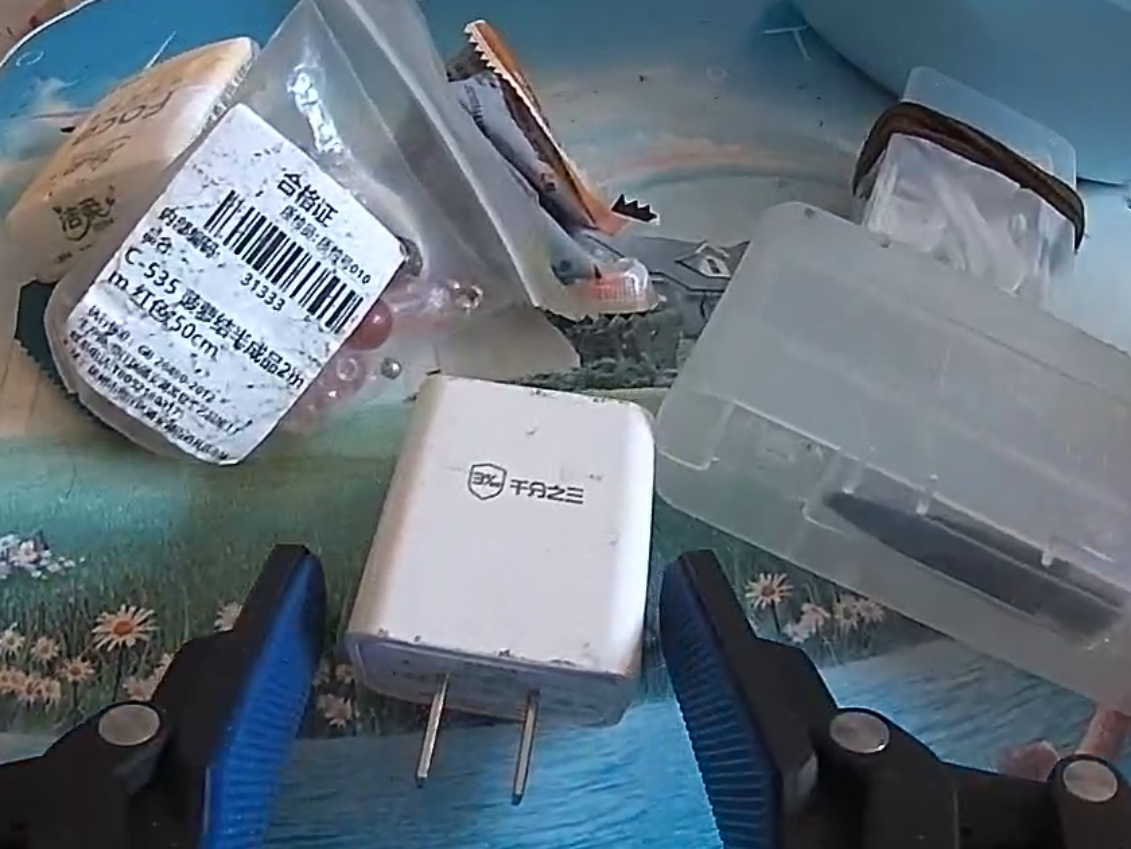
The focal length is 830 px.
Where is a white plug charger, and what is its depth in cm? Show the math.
Location: (501, 597)
Endpoints: (366, 562), (643, 615)
Size in pixels = √((643 - 366)² + (615 - 562)²) = 282 px
Real size ≈ 3.7 cm
Distance = focal length · real size / size in pixels = 830 · 3.7 / 282 = 10.9 cm
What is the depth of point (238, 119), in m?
0.118
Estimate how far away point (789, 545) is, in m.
0.126
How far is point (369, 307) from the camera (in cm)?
13.5
